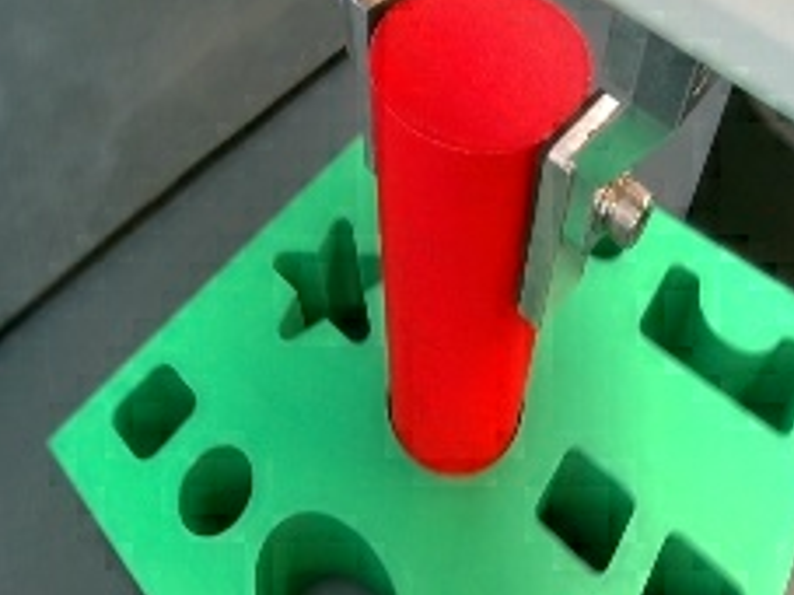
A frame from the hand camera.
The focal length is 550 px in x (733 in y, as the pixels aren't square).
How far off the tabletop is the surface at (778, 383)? 30 mm
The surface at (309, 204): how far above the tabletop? 49 mm
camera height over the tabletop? 224 mm
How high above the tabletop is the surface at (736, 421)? 47 mm
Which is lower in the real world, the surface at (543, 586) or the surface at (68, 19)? the surface at (543, 586)
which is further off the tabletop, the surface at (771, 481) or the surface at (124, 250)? the surface at (771, 481)
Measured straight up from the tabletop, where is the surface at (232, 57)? 28 mm
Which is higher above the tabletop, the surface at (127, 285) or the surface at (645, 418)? the surface at (645, 418)
